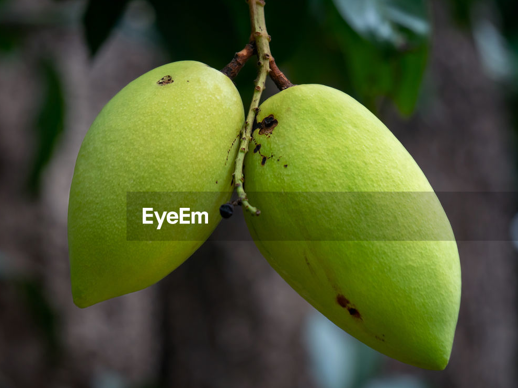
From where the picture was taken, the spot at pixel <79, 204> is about 28 centimetres away.
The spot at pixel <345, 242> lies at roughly 27 centimetres from the camera.
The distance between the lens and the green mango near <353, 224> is 27 centimetres.
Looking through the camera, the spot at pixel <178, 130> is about 28 centimetres away.
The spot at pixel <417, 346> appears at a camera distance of 27 centimetres.
